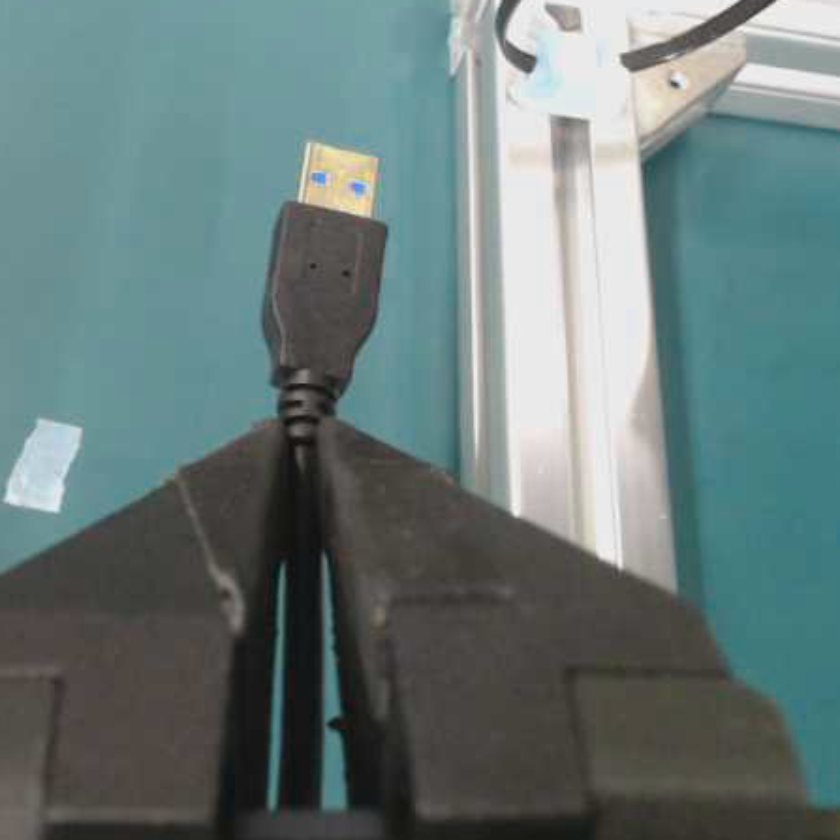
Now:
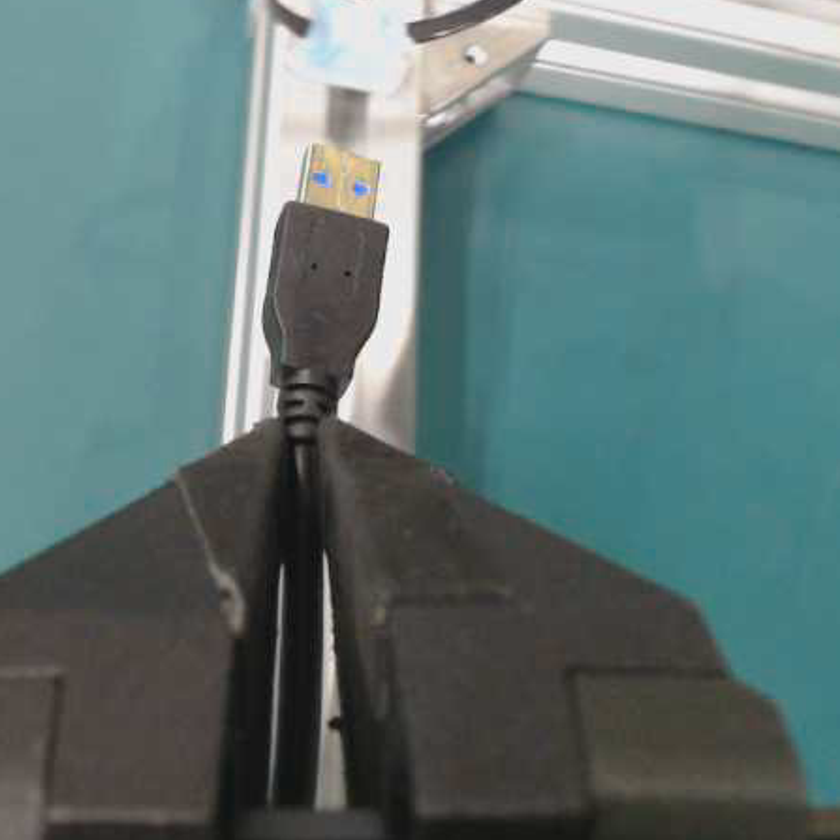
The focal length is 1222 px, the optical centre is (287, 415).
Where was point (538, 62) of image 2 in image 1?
[735, 85]
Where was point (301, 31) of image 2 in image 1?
[529, 66]
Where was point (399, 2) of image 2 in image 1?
[609, 35]
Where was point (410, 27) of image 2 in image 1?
[623, 57]
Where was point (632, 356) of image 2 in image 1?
[838, 361]
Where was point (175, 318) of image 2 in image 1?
[409, 340]
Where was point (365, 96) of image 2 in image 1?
[585, 124]
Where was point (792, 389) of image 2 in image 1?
out of view
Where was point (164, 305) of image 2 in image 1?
[398, 328]
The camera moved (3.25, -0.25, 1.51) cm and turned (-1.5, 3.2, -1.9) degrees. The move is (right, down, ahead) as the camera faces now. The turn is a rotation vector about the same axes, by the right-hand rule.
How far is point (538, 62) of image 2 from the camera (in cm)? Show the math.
In image 1: (735, 85)
Lens distortion: small
With the camera's turn undone = (735, 85) rotated by (1.5, -3.2, 1.9) degrees = (673, 71)
Shift in x = 673 - 538 = 135 px
Pixels from centre = 673 - 287 = 386 px
Depth = (focal length * move right - pixels from centre * move ahead) / shift = (1222 * 3.25 - 386 * 1.51) / 135 = (3971.5 - 582.86) / 135 = 3388.64 / 135 = 25.1 cm
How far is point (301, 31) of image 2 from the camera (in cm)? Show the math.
In image 1: (529, 66)
Lens distortion: small
With the camera's turn undone = (529, 66) rotated by (1.5, -3.2, 1.9) degrees = (472, 42)
Shift in x = 472 - 301 = 171 px
Pixels from centre = 472 - 287 = 185 px
Depth = (focal length * move right - pixels from centre * move ahead) / shift = (1222 * 3.25 - 185 * 1.51) / 171 = (3971.5 - 279.35) / 171 = 3692.15 / 171 = 21.6 cm
